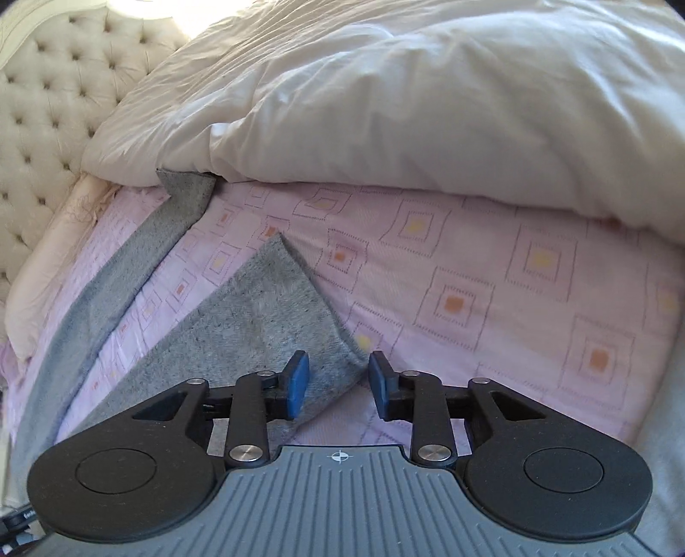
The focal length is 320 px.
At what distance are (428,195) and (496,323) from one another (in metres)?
0.095

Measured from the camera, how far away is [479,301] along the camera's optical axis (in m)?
0.151

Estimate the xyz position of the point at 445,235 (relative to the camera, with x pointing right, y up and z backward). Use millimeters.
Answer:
(60, 31, -177)

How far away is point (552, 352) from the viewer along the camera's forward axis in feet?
0.403

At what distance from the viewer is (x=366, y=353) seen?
0.163 m

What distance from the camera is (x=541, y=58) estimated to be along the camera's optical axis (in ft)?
0.339

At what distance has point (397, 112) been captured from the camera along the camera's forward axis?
15.7 centimetres

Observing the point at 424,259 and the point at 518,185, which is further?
the point at 424,259

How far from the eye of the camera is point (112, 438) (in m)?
0.053

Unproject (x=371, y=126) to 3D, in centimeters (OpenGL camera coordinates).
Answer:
(1.7, 9.4, -17.0)

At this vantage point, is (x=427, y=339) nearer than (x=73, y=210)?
Yes

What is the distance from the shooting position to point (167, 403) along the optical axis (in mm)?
77

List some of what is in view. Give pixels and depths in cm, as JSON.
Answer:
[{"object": "white duvet", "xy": [407, 107], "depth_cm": 15.3}]

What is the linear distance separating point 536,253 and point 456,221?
5.2 centimetres

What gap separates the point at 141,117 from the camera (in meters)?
0.578

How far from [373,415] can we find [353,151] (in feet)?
0.496

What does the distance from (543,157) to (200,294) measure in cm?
26.0

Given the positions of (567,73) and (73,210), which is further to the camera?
(73,210)
